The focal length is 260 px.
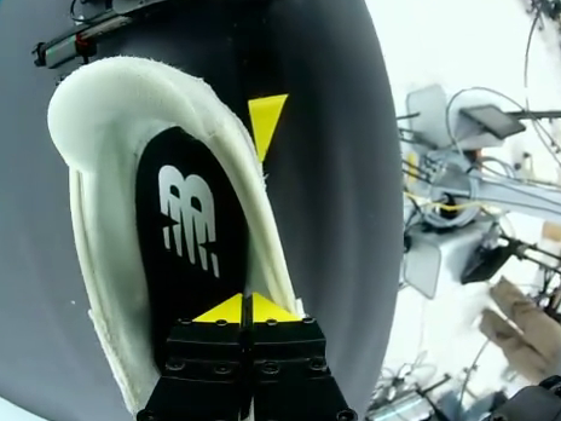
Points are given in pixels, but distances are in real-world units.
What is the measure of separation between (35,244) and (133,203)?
0.14m

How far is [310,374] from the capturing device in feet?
0.22

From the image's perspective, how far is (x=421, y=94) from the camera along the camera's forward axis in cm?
74.1

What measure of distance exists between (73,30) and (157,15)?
5.0cm

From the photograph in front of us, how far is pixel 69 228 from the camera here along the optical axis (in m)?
0.14

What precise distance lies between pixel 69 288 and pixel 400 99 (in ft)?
3.70

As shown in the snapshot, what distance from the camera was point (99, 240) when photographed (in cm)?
7.7

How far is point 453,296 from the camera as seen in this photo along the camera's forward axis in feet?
4.18

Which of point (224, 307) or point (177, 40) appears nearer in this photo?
point (224, 307)

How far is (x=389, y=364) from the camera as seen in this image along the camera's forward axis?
50.09 inches

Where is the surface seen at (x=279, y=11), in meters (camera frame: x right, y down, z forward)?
(0.004, -0.144, 0.145)

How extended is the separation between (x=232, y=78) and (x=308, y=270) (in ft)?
0.47

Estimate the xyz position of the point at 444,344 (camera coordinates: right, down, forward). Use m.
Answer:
(1.205, 0.957, 1.372)

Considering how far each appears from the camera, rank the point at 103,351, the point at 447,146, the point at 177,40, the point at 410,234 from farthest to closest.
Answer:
the point at 410,234
the point at 447,146
the point at 103,351
the point at 177,40

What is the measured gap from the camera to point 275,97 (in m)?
0.12

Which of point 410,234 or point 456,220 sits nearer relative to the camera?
point 456,220

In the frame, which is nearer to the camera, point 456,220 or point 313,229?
point 313,229

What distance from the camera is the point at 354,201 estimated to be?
0.18 meters

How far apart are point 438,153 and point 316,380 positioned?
0.93 metres

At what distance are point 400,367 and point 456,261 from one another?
0.98m

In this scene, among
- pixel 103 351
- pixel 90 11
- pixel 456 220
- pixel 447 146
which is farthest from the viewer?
pixel 456 220

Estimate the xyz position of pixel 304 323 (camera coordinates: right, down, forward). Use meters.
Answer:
(0.010, 0.042, 0.088)

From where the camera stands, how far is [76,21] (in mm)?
73
